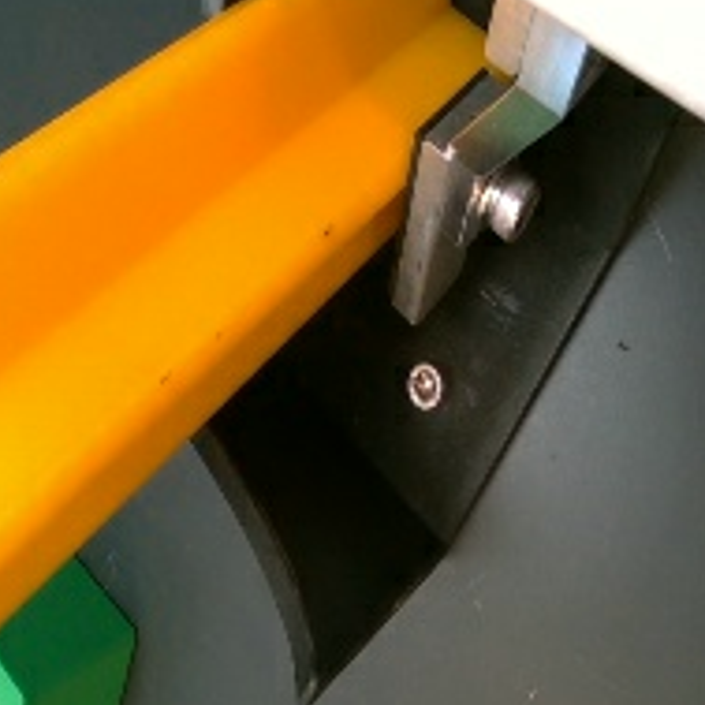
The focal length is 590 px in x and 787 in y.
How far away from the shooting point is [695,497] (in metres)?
0.14

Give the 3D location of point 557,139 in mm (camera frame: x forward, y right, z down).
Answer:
(143, 49, -38)

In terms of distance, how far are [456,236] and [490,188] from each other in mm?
11

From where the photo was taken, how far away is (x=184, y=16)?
20.9cm

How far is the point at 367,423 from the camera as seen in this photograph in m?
0.17

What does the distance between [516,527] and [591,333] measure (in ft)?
0.14

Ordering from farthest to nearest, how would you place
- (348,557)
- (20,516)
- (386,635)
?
(386,635) → (348,557) → (20,516)

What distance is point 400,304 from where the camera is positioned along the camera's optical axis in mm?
138

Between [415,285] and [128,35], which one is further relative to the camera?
[128,35]

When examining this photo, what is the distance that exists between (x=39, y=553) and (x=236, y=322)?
0.144ft

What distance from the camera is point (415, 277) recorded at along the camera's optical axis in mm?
131

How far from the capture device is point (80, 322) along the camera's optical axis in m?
0.10

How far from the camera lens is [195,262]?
0.11 m

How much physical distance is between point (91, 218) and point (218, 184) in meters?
0.03

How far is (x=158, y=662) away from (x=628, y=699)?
160 mm

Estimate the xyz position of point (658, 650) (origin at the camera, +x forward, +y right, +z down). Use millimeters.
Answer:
(147, 72, 53)

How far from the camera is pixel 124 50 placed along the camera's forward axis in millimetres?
224

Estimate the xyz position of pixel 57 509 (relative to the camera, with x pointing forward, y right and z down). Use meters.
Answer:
(0.091, -0.047, 0.019)

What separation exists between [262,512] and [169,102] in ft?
0.22

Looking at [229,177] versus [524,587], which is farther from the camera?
[524,587]

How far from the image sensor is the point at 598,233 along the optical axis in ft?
0.47

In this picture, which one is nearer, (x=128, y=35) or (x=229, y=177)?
(x=229, y=177)

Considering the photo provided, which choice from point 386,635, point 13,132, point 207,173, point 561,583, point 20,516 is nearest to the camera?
point 20,516
